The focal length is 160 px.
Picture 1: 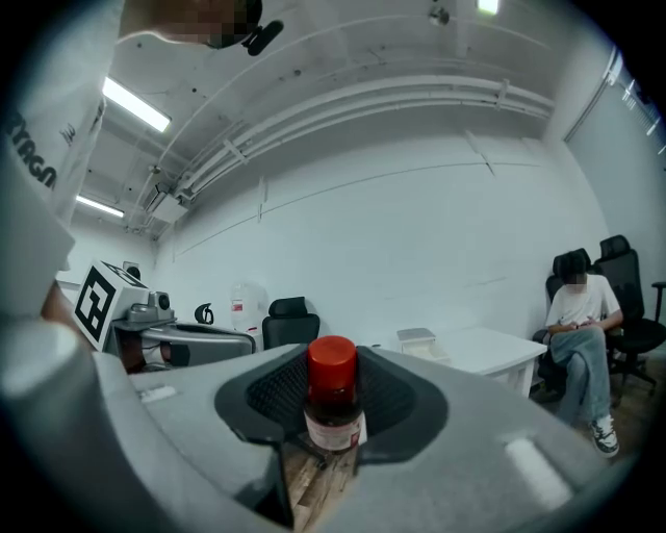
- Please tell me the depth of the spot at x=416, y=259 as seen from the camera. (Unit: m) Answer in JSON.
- {"value_m": 1.10}
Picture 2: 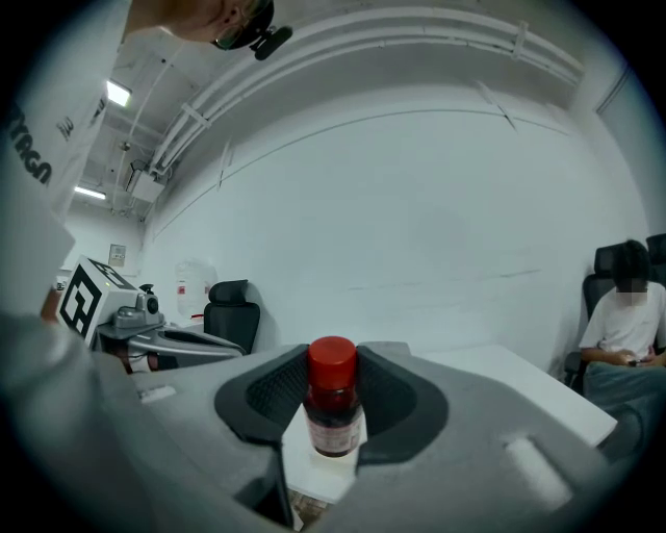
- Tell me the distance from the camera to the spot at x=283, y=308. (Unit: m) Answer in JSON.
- {"value_m": 0.86}
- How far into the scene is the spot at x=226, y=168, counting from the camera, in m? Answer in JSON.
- {"value_m": 1.24}
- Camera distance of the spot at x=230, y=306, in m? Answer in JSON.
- {"value_m": 0.88}
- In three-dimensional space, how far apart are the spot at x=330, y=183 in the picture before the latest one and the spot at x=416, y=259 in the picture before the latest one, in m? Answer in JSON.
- {"value_m": 1.08}
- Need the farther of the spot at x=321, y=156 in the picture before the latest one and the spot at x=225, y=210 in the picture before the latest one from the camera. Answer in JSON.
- {"value": "spot at x=225, y=210 in the picture before the latest one"}
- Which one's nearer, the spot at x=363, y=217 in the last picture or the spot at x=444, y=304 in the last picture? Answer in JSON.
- {"value": "spot at x=444, y=304 in the last picture"}
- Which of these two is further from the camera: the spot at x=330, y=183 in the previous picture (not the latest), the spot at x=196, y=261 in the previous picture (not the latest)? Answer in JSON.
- {"value": "spot at x=196, y=261 in the previous picture (not the latest)"}
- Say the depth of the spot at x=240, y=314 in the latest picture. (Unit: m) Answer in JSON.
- {"value_m": 0.84}
